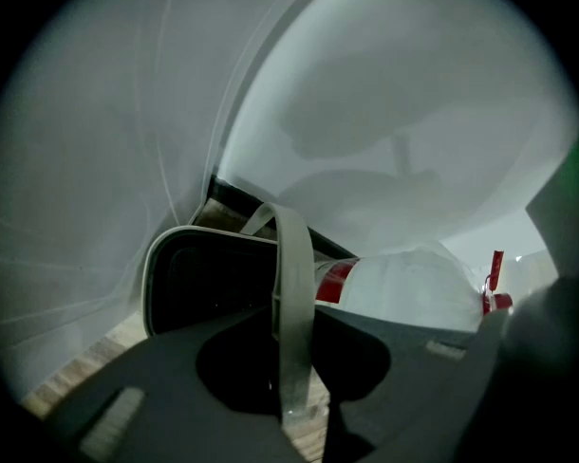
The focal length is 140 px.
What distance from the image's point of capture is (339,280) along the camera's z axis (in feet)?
0.872

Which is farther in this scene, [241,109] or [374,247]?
[374,247]

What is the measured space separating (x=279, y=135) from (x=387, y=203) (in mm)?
221

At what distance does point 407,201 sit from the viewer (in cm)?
21.7

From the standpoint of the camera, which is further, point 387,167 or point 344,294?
point 344,294

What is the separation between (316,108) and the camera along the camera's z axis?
13.0 cm

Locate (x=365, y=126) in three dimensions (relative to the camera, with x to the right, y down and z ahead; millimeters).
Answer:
(90, -124, 135)

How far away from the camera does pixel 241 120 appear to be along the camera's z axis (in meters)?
0.151

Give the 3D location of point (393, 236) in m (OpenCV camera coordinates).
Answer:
(0.267, 0.013, 0.321)

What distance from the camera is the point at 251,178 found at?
0.808 feet

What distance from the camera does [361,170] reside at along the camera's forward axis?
192 mm

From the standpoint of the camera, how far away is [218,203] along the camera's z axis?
0.295 metres

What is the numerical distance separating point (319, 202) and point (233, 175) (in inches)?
6.77

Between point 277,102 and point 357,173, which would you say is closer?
point 277,102

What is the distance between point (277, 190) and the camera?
26.4 cm

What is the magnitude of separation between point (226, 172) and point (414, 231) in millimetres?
430

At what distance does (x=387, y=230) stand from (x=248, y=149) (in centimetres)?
33.9

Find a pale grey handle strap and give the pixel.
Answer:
(288, 246)
